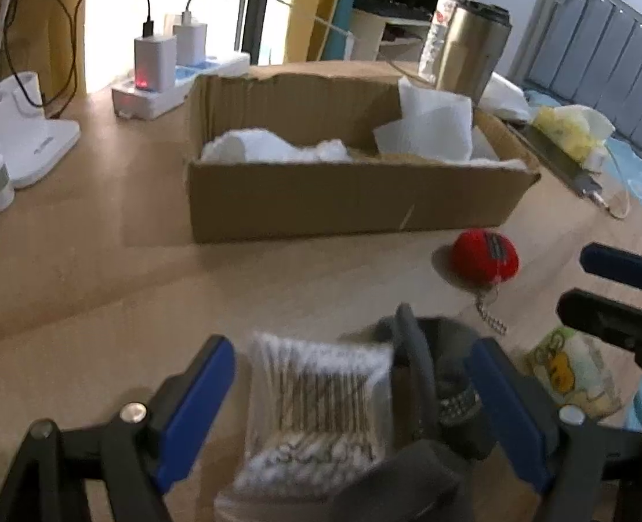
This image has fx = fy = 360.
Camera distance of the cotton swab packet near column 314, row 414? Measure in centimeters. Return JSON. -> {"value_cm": 13.1}
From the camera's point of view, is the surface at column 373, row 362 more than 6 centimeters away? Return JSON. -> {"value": true}
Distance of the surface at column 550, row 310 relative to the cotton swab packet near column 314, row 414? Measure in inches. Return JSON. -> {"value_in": 8.1}
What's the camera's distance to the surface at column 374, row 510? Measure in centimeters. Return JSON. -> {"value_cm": 10.2}
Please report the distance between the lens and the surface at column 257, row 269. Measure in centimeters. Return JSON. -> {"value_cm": 21.6}
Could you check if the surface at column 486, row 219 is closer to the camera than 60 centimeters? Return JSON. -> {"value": true}
